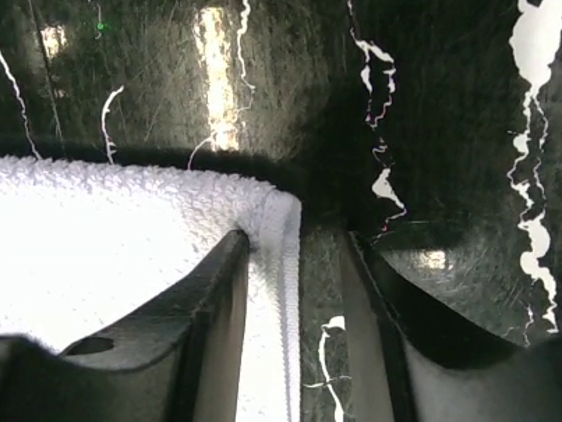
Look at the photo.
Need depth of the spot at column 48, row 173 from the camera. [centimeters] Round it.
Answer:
16 centimeters
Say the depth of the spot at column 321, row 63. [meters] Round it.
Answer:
0.13 meters
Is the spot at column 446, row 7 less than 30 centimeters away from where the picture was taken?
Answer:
yes
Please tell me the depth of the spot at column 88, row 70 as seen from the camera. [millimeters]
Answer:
145 millimeters
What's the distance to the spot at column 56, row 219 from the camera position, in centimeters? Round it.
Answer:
16 centimeters
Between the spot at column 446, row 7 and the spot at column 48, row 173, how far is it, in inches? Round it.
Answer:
5 inches
